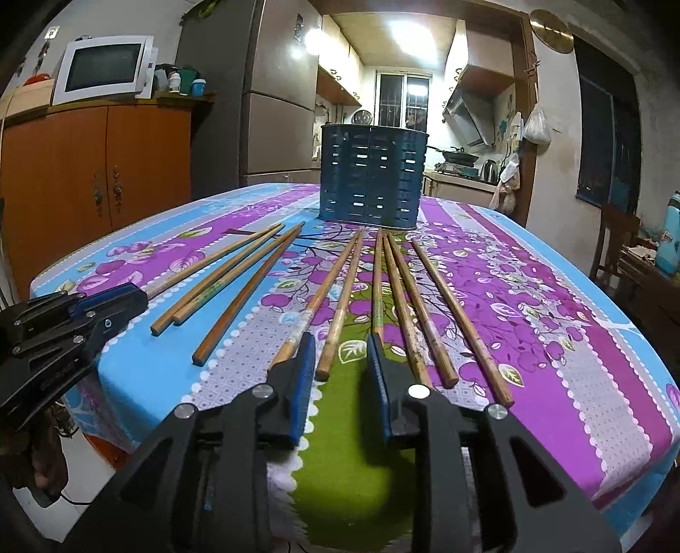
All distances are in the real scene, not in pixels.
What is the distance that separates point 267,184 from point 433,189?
4.361 ft

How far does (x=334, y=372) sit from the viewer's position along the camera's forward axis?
120 mm

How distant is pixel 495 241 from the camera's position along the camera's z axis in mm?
352

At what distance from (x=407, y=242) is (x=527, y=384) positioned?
224 millimetres

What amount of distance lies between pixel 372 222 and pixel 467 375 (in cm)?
27.2

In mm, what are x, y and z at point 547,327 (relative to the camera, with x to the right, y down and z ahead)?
(161, 36, 154)

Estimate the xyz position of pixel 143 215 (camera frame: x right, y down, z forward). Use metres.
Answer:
(-0.721, -0.241, 0.729)

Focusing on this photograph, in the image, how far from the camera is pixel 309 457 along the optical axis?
0.079m

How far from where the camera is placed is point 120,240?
283 mm

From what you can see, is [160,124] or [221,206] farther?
[160,124]

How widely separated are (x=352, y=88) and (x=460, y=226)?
302.5 cm

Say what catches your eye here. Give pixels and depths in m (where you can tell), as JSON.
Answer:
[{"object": "wooden chair", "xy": [612, 243]}, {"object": "orange cabinet", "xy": [98, 170]}, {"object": "tall fridge", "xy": [276, 106], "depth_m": 0.931}, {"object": "dark blue slotted utensil holder", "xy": [372, 179], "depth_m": 0.327}, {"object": "microwave", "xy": [104, 70]}]

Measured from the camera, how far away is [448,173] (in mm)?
2016

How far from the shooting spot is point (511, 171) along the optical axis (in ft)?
4.029

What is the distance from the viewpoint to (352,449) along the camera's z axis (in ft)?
0.272

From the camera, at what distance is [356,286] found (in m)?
0.198

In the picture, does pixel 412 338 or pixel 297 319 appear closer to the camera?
pixel 412 338
